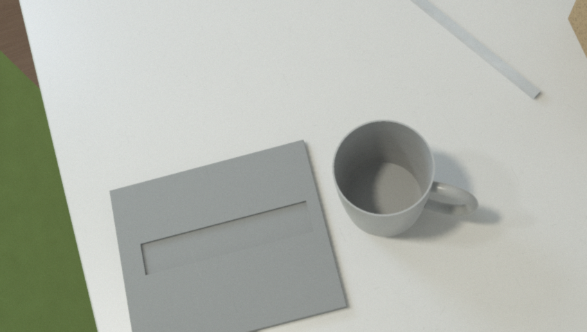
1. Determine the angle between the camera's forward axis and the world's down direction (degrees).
20 degrees.
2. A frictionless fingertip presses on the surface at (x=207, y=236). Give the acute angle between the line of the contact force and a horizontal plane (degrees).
90 degrees.
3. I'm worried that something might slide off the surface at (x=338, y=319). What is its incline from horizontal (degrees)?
0 degrees.
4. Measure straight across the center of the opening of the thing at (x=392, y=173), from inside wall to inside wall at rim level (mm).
80 millimeters.
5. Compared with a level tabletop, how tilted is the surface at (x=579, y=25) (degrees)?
90 degrees.
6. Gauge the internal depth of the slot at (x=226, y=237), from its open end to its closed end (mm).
4 millimeters.
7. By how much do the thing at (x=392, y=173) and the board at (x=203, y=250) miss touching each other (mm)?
21 millimeters.
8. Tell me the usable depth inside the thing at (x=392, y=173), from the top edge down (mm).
90 millimeters.
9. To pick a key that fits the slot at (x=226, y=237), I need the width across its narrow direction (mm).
30 millimeters.
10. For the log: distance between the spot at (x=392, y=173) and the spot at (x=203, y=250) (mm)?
188 millimeters.
